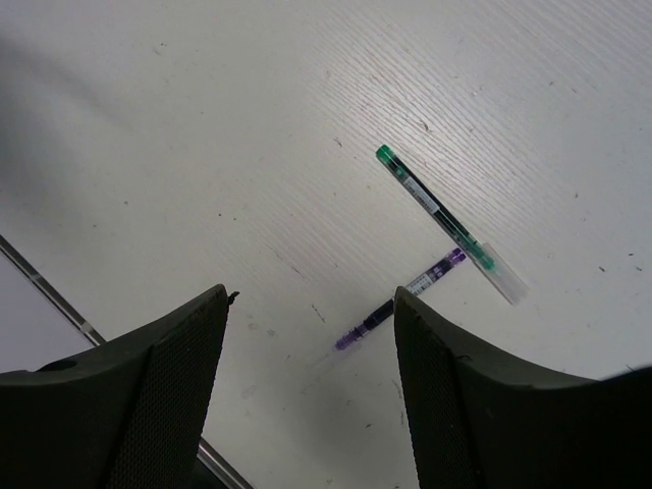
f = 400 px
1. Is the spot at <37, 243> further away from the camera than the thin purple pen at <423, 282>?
yes
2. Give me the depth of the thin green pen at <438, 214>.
approximately 274 mm
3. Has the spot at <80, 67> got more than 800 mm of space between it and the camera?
no
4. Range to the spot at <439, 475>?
approximately 91 mm
